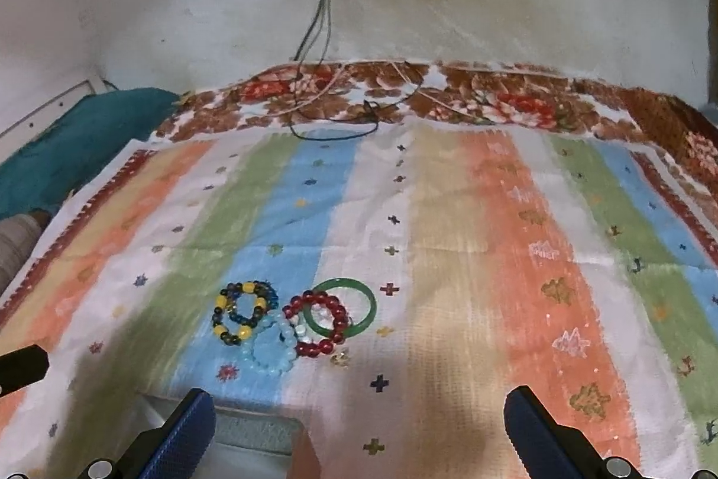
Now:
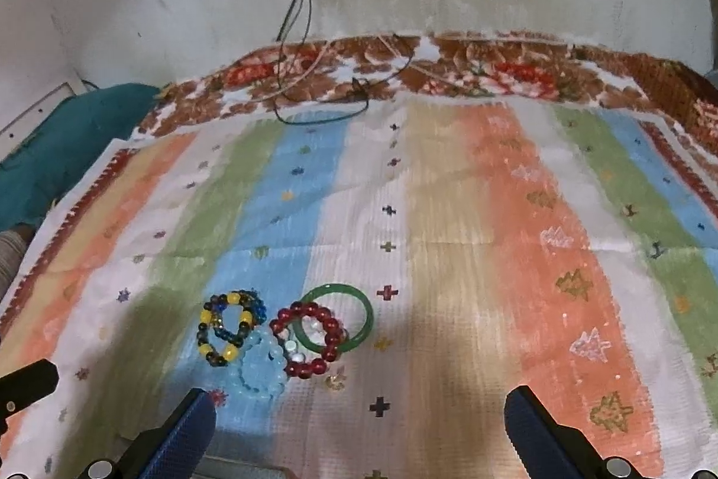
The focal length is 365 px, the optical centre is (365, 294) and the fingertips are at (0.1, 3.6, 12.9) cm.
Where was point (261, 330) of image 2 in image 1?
[274, 314]
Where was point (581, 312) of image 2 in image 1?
[563, 314]
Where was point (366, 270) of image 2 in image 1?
[371, 269]
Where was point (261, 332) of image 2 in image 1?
[274, 316]
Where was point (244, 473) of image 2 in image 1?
[251, 439]
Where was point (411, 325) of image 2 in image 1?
[410, 316]
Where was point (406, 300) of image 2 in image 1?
[406, 296]
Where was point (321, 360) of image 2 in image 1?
[328, 341]
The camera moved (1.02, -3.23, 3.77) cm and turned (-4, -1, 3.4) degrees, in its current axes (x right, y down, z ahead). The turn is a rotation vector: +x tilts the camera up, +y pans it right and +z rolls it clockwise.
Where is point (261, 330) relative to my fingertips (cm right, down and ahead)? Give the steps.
In image 1: (274, 314)
Lens distortion: small
With the camera's turn undone = (274, 314) rotated by (4, 1, -3.4) degrees = (281, 294)
Disparity in y = 294 − 330 = -36 px
Pixels from centre = 294 − 294 = 0 px
Depth = (focal length × move down − pixels from centre × move ahead) / disparity = (365 × (-3.23) − 0 × 3.77) / (-36) = (-1178.95 − 0) / (-36) = -1178.95 / (-36) = 32.7 cm
Right of the camera ≈ -9.6 cm
Down from the camera ≈ 3.3 cm
From the fingertips = (right, down, depth) − fingertips = (-9.6, 3.3, 32.7) − (0.1, 3.6, 12.9) = (-9.7, -0.3, 19.8) cm
Would the fingertips close on that exact spot? no
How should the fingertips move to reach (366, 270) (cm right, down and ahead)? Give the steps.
In image 1: (371, 269)
Lens distortion: small
With the camera's turn undone = (371, 269) rotated by (4, 1, -3.4) degrees = (375, 243)
Disparity in y = 243 − 270 = -27 px
Pixels from centre = 243 − 294 = -51 px
Depth = (focal length × move down − pixels from centre × move ahead) / disparity = (365 × (-3.23) − (-51) × 3.77) / (-27) = (-1178.95 − (-192.27)) / (-27) = -986.68 / (-27) = 36.5 cm
Right of the camera = (x − centre x) × depth / focal length = (366 − 365) × 36.5 / 365 = 0.1 cm
Down from the camera = (y − centre y) × depth / focal length = (270 − 294) × 36.5 / 365 = -2.4 cm
From the fingertips = (right, down, depth) − fingertips = (0.1, -2.4, 36.5) − (0.1, 3.6, 12.9) = (0.0, -6.0, 23.6) cm
Would the fingertips close on that exact spot? no
